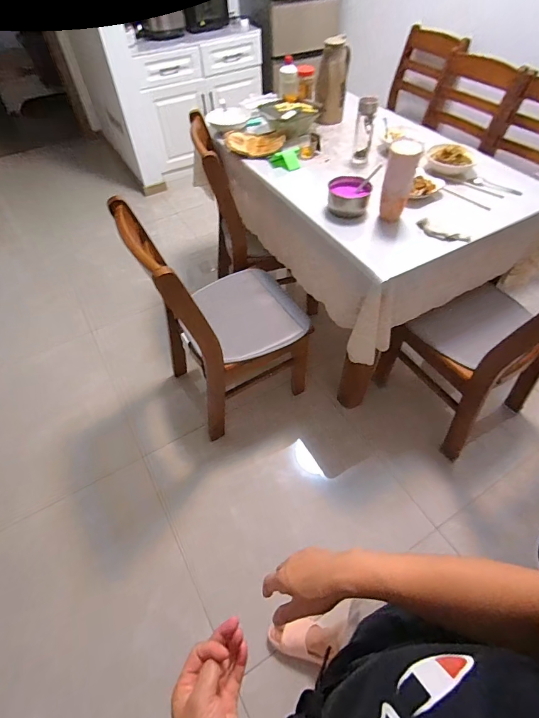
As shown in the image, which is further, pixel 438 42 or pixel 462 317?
pixel 438 42

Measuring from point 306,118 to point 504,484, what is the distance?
165.5 centimetres

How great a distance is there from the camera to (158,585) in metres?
1.202

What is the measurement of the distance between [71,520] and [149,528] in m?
0.300

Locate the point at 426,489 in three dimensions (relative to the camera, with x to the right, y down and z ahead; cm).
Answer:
(61.5, 51.2, 146.4)

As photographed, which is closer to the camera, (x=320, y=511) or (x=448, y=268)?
(x=448, y=268)

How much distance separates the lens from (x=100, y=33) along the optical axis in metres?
2.044

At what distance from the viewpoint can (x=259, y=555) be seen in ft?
4.405

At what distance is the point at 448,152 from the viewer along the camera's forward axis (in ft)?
4.235

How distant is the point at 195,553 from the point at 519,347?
119.7cm

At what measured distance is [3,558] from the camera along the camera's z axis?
1283 mm

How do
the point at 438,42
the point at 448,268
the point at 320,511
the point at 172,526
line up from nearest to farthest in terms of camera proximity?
the point at 448,268 → the point at 172,526 → the point at 320,511 → the point at 438,42

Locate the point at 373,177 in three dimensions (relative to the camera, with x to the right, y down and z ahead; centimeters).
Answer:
(32.0, -56.0, 115.0)

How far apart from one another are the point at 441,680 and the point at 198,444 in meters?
1.360

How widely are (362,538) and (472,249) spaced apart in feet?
3.542

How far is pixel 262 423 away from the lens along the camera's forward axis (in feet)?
5.323

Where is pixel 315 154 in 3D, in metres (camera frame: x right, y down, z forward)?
(0.176, -0.789, 1.439)

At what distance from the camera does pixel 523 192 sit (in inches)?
49.02

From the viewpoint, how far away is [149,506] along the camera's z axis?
1.375m

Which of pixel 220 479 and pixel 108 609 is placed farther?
pixel 220 479

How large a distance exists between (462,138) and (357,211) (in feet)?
4.435

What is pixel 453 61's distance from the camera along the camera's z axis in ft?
6.214

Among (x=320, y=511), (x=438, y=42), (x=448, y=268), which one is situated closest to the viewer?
(x=448, y=268)
